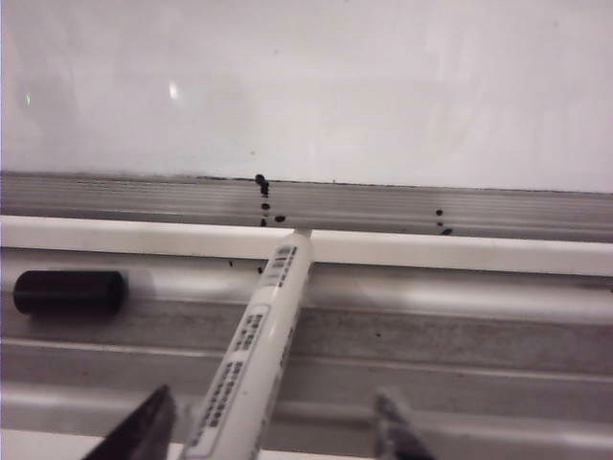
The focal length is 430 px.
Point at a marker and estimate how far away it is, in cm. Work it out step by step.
Location: (256, 355)
Edge pixels: (230, 341), (284, 362)
Size in the image = sqrt((284 - 230)^2 + (362 - 341)^2) = 58 px
Actual size: about 1.4 cm
Depth = focal length * actual size / size in the image = 430 * 1.4 / 58 = 10.4 cm
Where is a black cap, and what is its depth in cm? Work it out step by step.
Location: (70, 291)
Edge pixels: (69, 271), (69, 310)
Size in the image = 310 - 271 = 39 px
Actual size: about 1.3 cm
Depth = focal length * actual size / size in the image = 430 * 1.3 / 39 = 14.3 cm
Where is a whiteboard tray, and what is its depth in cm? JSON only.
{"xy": [460, 326], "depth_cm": 14.6}
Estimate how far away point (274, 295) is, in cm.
12.2
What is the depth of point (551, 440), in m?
0.11
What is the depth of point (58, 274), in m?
0.15
